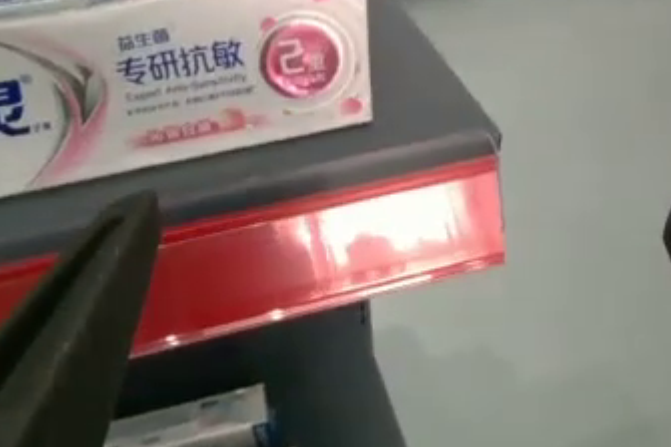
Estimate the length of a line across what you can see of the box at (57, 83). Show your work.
Real size ≈ 6.0 cm
Opposite edges: (43, 10), (76, 181)
Apparent size = √((76 - 43)² + (181 - 10)²) = 174 px
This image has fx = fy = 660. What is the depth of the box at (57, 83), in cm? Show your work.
Depth = focal length × real size / apparent size = 660 × 6.0 / 174 = 22.8 cm
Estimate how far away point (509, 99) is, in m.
2.565
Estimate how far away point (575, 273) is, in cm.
184.7
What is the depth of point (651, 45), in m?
2.887
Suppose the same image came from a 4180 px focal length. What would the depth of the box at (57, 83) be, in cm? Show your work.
Depth = focal length × real size / apparent size = 4180 × 6.0 / 174 = 144.1 cm
